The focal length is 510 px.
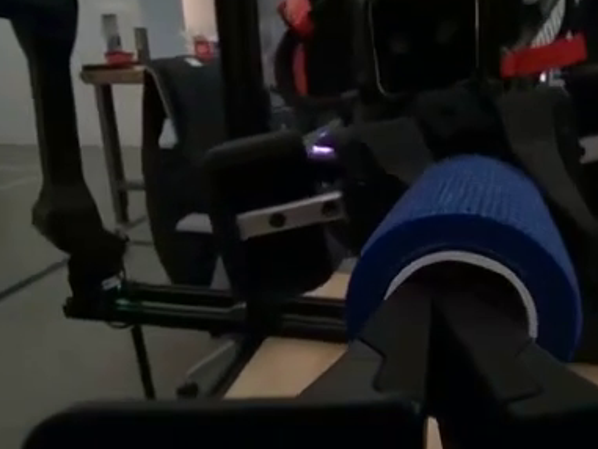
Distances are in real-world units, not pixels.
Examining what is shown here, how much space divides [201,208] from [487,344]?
1504 mm

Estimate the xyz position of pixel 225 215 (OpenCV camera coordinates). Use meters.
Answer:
(-0.026, -0.003, 0.193)

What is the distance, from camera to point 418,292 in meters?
0.09

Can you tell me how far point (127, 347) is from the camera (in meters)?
2.10

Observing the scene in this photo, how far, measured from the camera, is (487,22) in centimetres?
19.3

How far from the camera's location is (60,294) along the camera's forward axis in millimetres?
2622

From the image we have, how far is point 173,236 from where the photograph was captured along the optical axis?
1.51m

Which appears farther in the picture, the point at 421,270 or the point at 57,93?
the point at 57,93

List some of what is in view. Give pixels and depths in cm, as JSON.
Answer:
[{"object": "roll", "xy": [476, 229], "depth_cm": 9.6}]

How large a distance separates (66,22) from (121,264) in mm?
307

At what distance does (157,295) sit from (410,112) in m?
0.60

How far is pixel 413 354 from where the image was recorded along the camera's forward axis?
0.07m

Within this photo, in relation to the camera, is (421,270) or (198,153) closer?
(421,270)

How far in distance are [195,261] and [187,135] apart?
0.36 meters

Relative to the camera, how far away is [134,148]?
3513 millimetres

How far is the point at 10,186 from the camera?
4.55 metres

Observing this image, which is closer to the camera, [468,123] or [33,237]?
[468,123]

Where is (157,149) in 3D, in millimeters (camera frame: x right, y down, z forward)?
(-391, -212, 1508)
